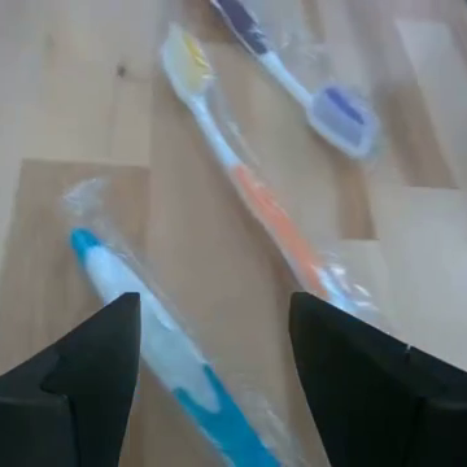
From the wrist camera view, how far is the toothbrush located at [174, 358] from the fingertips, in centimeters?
2.5

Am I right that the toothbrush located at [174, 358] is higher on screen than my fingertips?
no

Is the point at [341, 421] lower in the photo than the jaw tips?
yes

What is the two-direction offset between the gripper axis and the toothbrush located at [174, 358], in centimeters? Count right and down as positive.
-1.3, 2.0

